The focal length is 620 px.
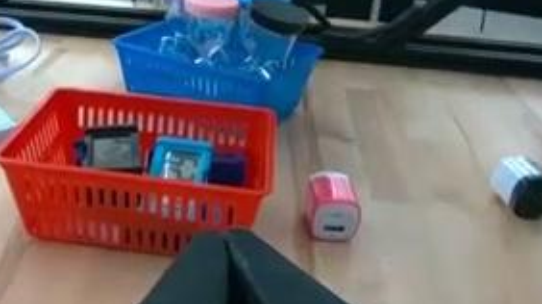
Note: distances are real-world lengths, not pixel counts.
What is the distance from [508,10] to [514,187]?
56.3cm

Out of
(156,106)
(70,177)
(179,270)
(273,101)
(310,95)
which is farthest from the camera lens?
(310,95)

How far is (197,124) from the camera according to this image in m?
0.42

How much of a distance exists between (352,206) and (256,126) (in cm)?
8.3

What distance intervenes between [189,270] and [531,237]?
38.7 cm

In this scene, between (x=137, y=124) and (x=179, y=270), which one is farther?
(x=137, y=124)

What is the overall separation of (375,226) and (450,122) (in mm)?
204

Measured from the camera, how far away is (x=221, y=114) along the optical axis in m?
0.42

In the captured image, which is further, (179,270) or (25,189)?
(25,189)

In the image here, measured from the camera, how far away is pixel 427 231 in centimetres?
41.9

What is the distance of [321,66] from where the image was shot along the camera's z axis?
0.69 metres

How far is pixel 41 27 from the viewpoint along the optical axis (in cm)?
69.8

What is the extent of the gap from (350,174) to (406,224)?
0.218 feet

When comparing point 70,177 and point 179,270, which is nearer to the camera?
point 179,270

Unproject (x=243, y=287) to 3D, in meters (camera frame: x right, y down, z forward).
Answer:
(-0.004, 0.018, 0.084)

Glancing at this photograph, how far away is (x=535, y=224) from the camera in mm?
446

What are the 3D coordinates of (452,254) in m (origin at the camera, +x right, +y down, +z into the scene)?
(0.107, 0.062, 0.400)

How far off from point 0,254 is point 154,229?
0.09 meters

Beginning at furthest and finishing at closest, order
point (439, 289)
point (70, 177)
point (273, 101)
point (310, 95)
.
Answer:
point (310, 95), point (273, 101), point (439, 289), point (70, 177)

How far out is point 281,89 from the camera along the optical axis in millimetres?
514

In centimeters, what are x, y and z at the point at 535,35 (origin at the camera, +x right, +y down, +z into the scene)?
(30.5, -13.7, 78.8)

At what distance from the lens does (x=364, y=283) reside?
1.188 feet

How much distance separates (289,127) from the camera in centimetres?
53.8
